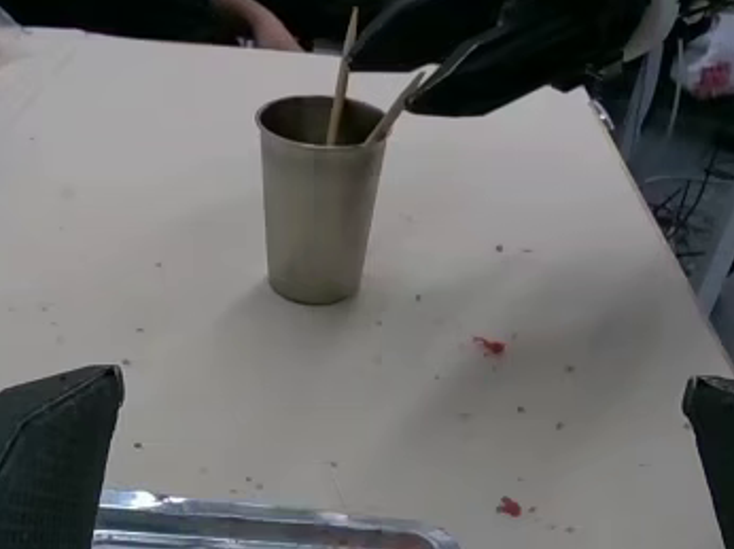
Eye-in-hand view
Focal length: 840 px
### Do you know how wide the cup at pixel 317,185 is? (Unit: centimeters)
~4.9 cm

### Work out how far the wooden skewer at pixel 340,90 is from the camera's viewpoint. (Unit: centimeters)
~35.8 cm

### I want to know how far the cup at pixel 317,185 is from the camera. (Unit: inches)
~14.0 in

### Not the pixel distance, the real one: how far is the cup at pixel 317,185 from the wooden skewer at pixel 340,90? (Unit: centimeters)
~4.3 cm

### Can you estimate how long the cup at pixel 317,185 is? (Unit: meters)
~0.095 m

